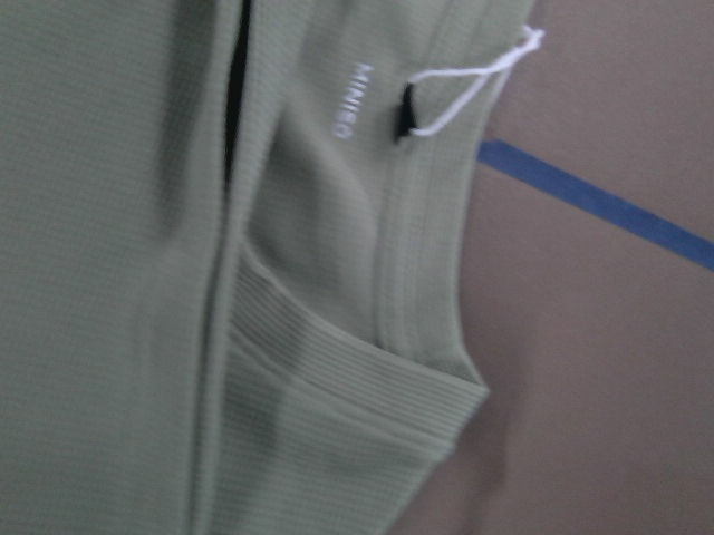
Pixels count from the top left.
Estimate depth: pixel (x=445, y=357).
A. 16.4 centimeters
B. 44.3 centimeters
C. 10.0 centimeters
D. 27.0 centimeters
A
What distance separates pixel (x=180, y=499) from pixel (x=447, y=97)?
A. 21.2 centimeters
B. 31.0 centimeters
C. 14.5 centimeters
C
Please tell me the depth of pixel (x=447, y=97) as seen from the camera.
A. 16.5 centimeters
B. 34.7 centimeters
A
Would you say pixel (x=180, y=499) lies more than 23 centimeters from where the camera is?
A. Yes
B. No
B
